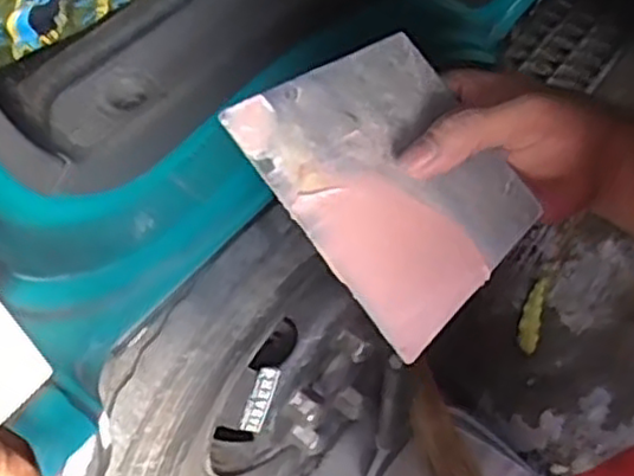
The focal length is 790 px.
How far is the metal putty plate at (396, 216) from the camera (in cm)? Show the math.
Edge pixels: (236, 103), (427, 347)
Actual span ≈ 14.8 cm
Span in the image = √((427 − 236)² + (347 − 103)²) = 310 px
Depth = focal length × actual span ÷ span in the image = 790 × 14.8 ÷ 310 = 37.7 cm
